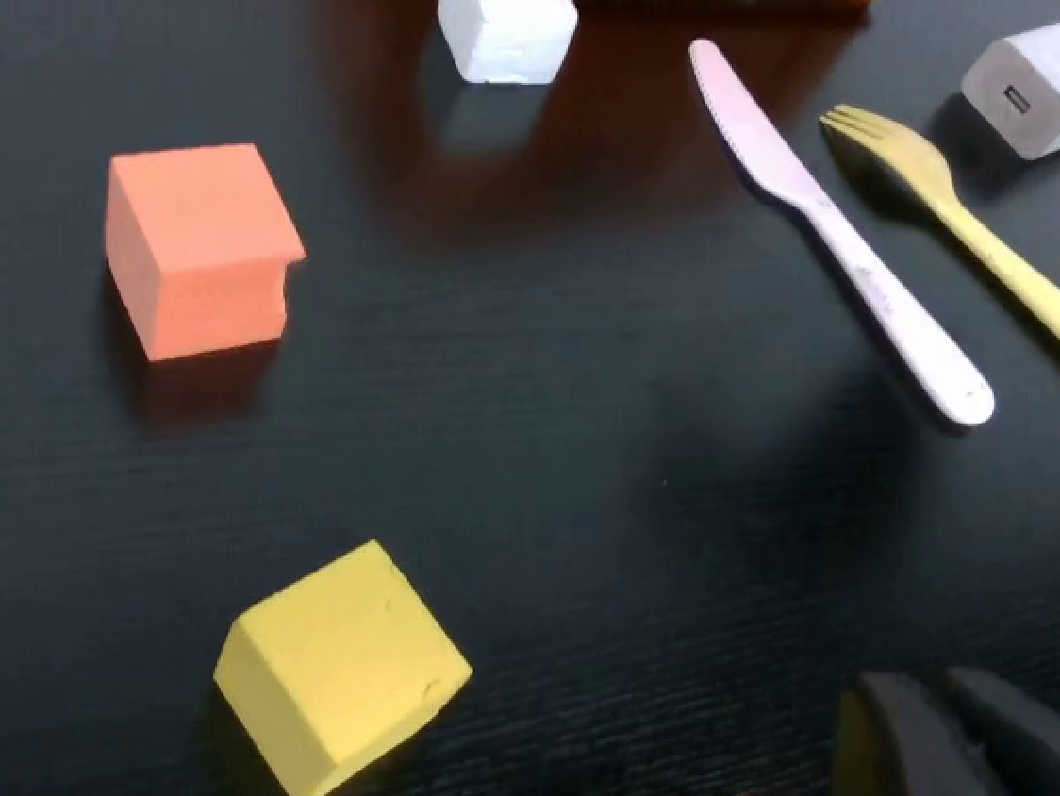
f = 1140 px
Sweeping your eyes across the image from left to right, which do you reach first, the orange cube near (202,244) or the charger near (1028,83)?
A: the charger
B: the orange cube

B

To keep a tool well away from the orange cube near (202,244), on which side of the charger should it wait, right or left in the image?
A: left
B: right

B

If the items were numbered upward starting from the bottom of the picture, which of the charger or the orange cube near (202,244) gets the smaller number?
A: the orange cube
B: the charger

A

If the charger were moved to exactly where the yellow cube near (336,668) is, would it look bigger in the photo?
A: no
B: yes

B

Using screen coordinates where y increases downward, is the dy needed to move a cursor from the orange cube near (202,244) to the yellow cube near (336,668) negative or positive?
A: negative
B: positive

B

